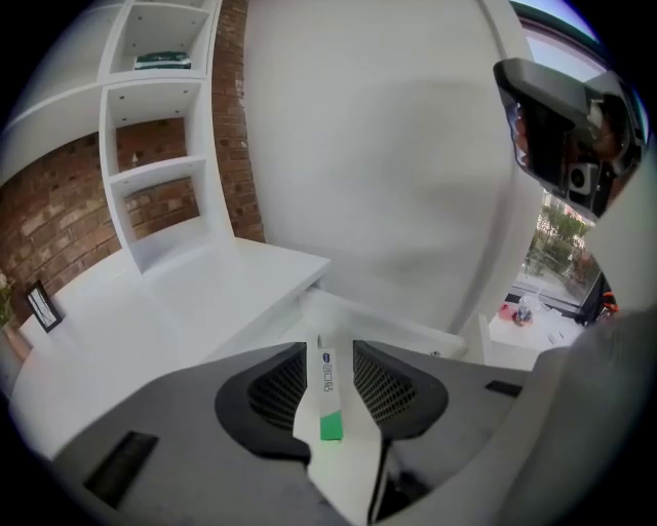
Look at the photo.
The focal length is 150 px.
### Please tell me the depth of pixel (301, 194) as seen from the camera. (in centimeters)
Depth: 62.8 cm.

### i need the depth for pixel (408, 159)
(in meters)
Depth: 0.369 m.

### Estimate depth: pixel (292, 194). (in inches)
25.8 in or so.

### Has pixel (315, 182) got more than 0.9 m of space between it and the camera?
No

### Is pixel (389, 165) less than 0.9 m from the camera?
Yes

